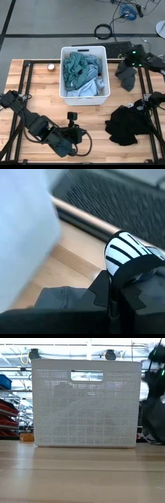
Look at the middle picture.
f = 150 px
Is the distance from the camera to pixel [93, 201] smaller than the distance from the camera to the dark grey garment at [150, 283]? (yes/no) No
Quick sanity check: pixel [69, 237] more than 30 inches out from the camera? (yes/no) No
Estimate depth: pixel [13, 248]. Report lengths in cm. 22.1 centimetres
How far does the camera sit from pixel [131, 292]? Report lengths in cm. 7.0 centimetres
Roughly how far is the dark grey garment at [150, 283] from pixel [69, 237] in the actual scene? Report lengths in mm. 256 millimetres
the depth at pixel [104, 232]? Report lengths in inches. 12.4 inches
